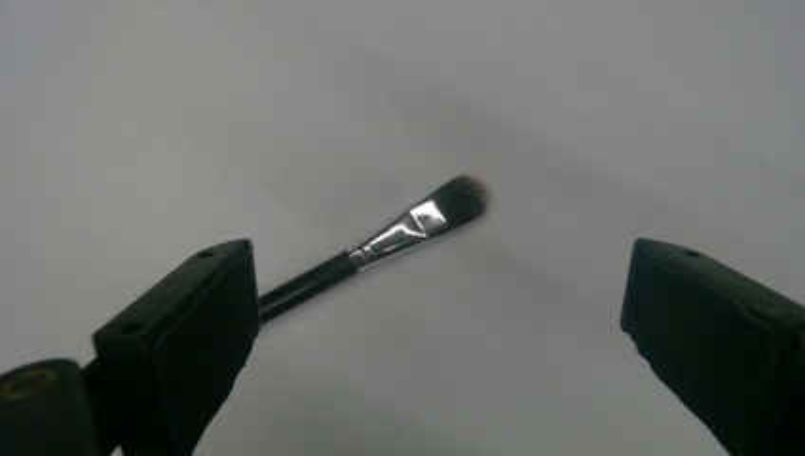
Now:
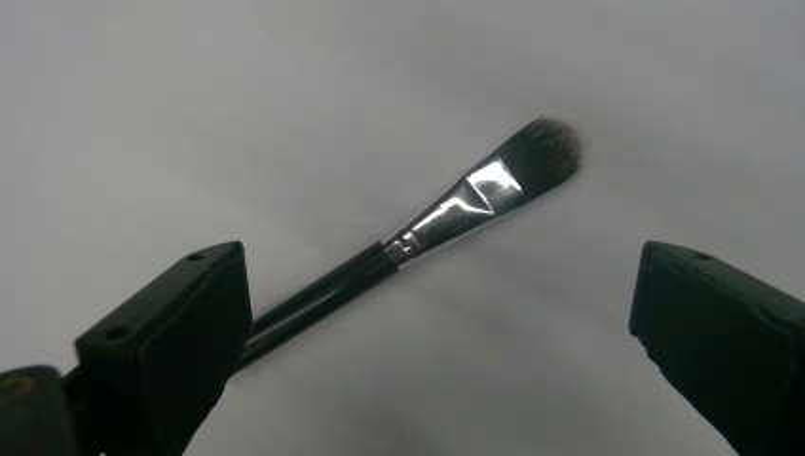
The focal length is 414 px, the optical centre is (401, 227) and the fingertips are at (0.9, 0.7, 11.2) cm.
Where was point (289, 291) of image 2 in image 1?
[271, 286]
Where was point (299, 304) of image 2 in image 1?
[277, 296]
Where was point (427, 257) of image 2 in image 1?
[381, 263]
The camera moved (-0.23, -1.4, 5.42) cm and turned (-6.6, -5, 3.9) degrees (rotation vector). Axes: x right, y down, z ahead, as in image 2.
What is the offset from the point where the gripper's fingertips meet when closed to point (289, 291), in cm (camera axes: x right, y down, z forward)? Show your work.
In image 1: (271, 286)
Lens distortion: small
Without the rotation = (271, 286) rotated by (6.6, 5, -3.9) degrees = (313, 244)
Parallax in y = 244 - 291 = -47 px
Pixels from centre = 244 - 227 = 17 px
Depth = (focal length * move down - pixels from centre * move ahead) / parallax = (414 * (-1.4) - 17 * 5.42) / (-47) = (-579.6 - 92.14) / (-47) = -671.74 / (-47) = 14.3 cm
Right of the camera = (x - centre x) * depth / focal length = (289 - 401) * 14.3 / 414 = -3.9 cm
Down from the camera = (y - centre y) * depth / focal length = (291 - 227) * 14.3 / 414 = 2.2 cm
From the fingertips = (right, down, depth) - fingertips = (-3.9, 2.2, 14.3) - (0.9, 0.7, 11.2) = (-4.8, 1.5, 3.1) cm
Would the fingertips close on that exact spot? no
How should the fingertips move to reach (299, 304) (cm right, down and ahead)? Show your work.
In image 1: (277, 296)
Lens distortion: small
Without the rotation = (277, 296) rotated by (6.6, 5, -3.9) degrees = (320, 254)
Parallax in y = 254 - 304 = -50 px
Pixels from centre = 254 - 227 = 27 px
Depth = (focal length * move down - pixels from centre * move ahead) / parallax = (414 * (-1.4) - 27 * 5.42) / (-50) = (-579.6 - 146.34) / (-50) = -725.94 / (-50) = 14.5 cm
Right of the camera = (x - centre x) * depth / focal length = (299 - 401) * 14.5 / 414 = -3.6 cm
Down from the camera = (y - centre y) * depth / focal length = (304 - 227) * 14.5 / 414 = 2.7 cm
From the fingertips = (right, down, depth) - fingertips = (-3.6, 2.7, 14.5) - (0.9, 0.7, 11.2) = (-4.5, 2.0, 3.3) cm
Would the fingertips close on that exact spot? no
